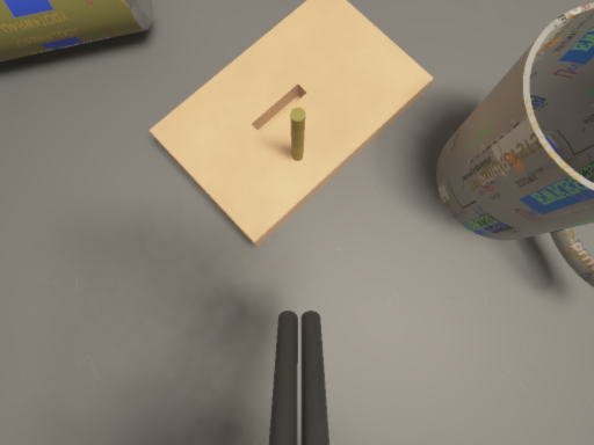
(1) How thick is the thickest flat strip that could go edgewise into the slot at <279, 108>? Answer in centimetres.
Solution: 0.7
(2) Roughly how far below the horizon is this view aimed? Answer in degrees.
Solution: 79
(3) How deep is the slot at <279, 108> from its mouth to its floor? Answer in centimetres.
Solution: 1.3
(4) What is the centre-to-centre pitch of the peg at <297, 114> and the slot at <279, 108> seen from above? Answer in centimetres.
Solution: 2.9
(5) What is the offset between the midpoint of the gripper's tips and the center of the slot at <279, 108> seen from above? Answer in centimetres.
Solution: 11.3
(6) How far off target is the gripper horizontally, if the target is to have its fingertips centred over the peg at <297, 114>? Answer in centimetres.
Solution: 8.6
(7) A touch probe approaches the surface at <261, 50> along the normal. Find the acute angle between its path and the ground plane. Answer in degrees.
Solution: 90
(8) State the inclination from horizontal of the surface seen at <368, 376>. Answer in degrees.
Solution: 0
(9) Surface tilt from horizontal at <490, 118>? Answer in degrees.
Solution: 88
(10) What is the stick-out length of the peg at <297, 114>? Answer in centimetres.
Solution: 4.6
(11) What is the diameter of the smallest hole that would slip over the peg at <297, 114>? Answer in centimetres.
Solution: 0.6
